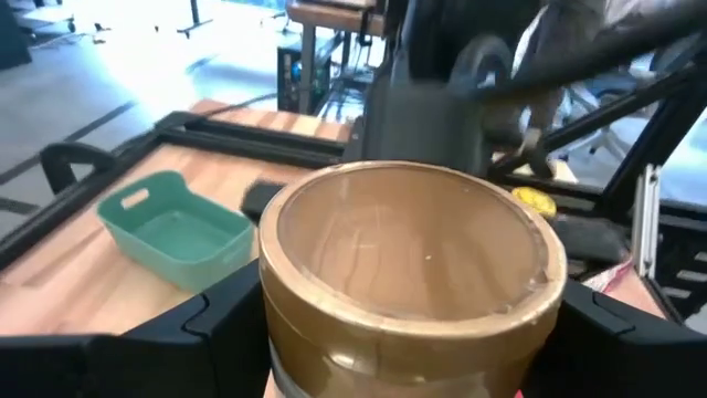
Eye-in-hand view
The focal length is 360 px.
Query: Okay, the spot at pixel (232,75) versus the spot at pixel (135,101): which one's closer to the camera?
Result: spot at pixel (135,101)
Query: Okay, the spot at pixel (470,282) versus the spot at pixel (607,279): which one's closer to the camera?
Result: spot at pixel (470,282)
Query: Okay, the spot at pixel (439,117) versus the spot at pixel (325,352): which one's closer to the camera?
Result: spot at pixel (325,352)
